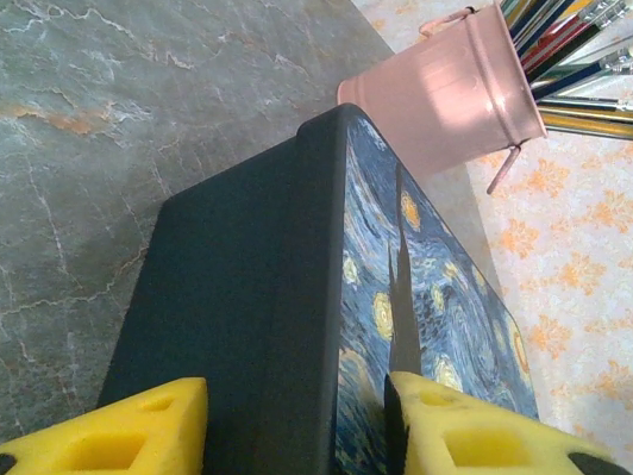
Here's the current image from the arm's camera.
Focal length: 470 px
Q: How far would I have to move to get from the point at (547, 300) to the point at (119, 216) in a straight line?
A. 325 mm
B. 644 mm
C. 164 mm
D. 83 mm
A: B. 644 mm
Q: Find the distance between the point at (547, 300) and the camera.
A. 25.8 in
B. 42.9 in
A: A. 25.8 in
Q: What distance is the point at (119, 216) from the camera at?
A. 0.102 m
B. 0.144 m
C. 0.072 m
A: B. 0.144 m
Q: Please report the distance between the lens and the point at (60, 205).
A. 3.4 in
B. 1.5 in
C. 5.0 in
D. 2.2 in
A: C. 5.0 in
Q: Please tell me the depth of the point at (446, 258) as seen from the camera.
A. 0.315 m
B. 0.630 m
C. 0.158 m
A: C. 0.158 m
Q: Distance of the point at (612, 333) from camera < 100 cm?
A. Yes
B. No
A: A. Yes
